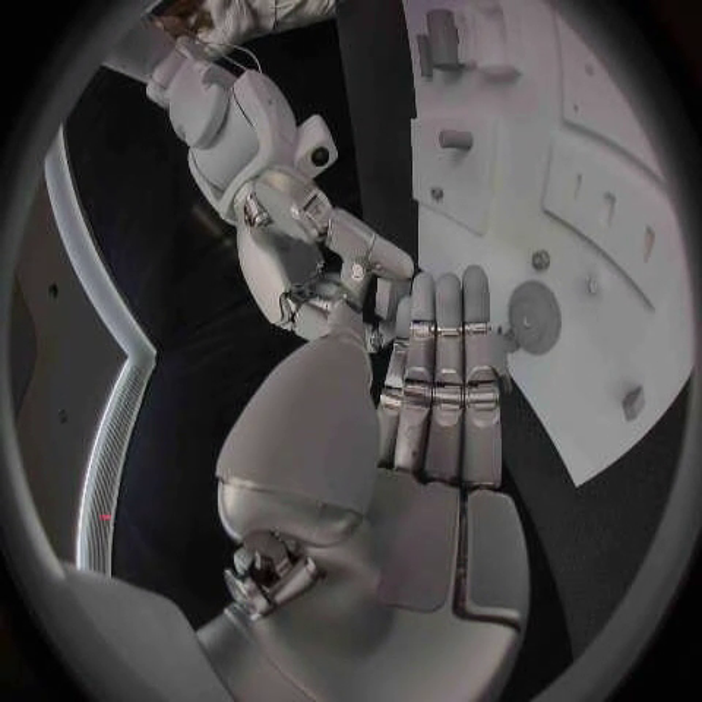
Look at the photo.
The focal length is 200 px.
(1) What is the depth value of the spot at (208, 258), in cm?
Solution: about 105.4 cm
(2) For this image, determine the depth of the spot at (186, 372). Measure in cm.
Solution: about 109.8 cm
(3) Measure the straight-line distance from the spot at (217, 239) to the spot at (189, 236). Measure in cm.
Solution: about 19.9 cm
